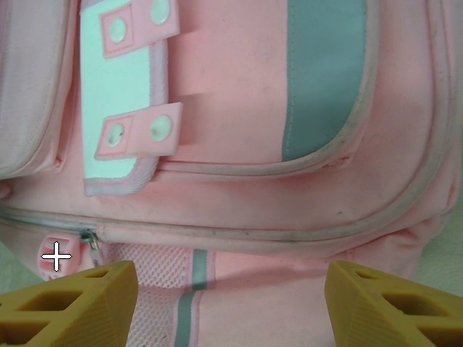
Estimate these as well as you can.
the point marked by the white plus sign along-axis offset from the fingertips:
8.0 centimeters
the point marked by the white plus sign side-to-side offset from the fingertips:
12.3 centimeters left
